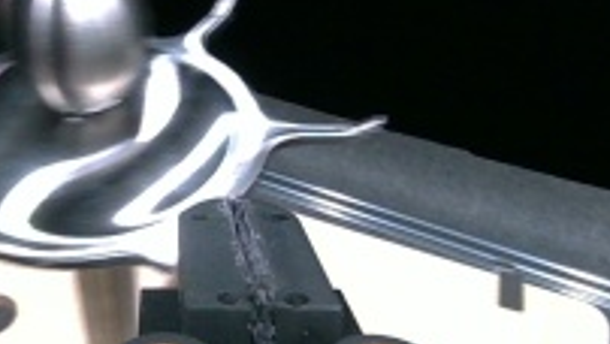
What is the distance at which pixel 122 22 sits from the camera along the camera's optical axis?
5.47 inches

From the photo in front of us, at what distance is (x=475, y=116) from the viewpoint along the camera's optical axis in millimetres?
1604

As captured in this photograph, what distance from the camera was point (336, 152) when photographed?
1805mm

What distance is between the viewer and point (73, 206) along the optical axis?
0.142 meters

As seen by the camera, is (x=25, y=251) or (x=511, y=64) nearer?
(x=25, y=251)

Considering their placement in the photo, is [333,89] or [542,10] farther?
[333,89]

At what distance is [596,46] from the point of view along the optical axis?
4.661ft

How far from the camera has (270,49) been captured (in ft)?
5.378

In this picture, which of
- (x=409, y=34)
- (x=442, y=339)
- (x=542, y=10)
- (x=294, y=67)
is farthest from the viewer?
(x=294, y=67)

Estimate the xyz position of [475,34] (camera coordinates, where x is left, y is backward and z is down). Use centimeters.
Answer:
(-34.2, -147.4, -28.3)

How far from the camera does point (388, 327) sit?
61.3cm

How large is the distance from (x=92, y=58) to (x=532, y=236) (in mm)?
1628

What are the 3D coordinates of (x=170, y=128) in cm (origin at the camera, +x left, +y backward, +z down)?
(3.3, -16.0, -1.1)

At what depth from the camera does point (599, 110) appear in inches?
59.29

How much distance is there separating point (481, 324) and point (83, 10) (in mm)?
564

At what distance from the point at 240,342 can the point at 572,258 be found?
166.0 centimetres

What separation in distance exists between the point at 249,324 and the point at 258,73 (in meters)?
1.649

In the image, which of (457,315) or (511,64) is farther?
(511,64)

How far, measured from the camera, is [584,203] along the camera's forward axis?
1.768 meters

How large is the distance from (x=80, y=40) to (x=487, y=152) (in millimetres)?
1594

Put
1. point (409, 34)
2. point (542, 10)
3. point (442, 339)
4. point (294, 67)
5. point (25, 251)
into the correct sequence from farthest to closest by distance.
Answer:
point (294, 67) → point (409, 34) → point (542, 10) → point (442, 339) → point (25, 251)

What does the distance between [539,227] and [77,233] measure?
5.439 ft

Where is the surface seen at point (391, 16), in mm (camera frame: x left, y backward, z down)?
(-175, -1500, -334)
